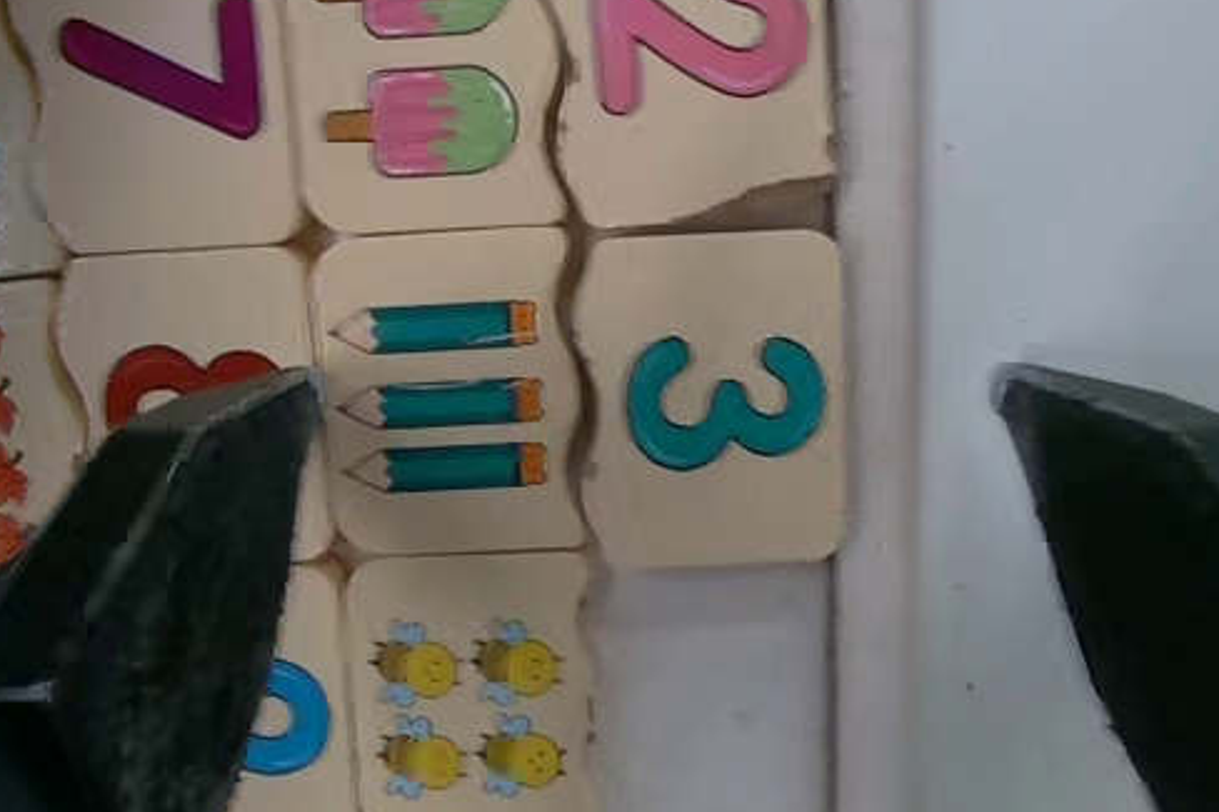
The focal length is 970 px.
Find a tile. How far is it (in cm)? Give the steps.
Pixel: (708, 331)
Opposite edges: (703, 235), (718, 564)
Span in the image = √((718 − 703)² + (564 − 235)²) = 329 px
True span ≈ 3.6 cm
Depth = focal length × true span ÷ span in the image = 970 × 3.6 ÷ 329 = 10.6 cm
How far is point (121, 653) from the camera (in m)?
0.061
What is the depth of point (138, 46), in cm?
9.9
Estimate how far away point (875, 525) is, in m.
0.108
